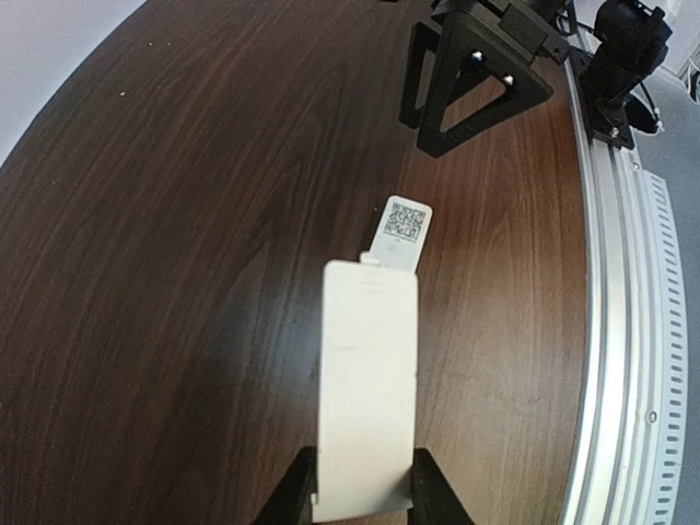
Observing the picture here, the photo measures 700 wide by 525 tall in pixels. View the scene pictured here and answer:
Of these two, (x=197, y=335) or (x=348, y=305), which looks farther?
(x=197, y=335)

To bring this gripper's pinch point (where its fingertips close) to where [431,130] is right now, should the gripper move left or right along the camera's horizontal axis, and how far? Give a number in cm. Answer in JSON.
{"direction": "right", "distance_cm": 3.9}

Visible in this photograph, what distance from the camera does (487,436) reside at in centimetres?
23.2

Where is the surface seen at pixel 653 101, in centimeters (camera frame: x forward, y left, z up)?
(38.9, -44.1, 25.7)

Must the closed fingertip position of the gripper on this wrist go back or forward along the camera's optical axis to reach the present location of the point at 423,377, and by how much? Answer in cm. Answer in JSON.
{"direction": "forward", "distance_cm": 15.5}

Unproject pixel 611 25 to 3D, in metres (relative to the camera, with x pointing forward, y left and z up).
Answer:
(0.273, -0.275, 0.269)

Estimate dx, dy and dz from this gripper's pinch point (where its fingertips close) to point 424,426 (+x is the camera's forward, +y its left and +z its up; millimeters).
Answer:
(142, -44, -52)

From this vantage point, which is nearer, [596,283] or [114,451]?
[114,451]

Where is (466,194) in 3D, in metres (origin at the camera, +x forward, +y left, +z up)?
(0.307, -0.093, 0.069)

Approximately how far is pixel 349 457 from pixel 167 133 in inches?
14.49

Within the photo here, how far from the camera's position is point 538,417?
237mm

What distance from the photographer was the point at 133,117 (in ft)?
1.113

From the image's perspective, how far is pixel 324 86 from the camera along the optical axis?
13.95 inches

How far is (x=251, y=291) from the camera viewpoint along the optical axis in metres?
0.268

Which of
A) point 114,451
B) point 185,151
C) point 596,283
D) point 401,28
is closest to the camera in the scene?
point 114,451

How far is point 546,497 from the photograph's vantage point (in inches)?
8.40

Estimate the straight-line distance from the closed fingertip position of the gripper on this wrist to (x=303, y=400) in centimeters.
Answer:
15.5

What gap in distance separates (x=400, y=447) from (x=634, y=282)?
0.321 meters

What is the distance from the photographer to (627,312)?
10.60 inches

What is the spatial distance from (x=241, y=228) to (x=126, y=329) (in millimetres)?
127

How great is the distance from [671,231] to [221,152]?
477 millimetres

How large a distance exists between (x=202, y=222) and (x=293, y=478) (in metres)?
0.260

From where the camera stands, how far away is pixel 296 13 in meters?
0.419

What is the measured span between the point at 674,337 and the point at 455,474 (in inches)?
9.80

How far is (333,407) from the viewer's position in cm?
8.0

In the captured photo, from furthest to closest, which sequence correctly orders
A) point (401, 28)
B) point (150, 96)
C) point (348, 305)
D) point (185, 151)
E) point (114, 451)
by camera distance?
point (401, 28)
point (150, 96)
point (185, 151)
point (114, 451)
point (348, 305)
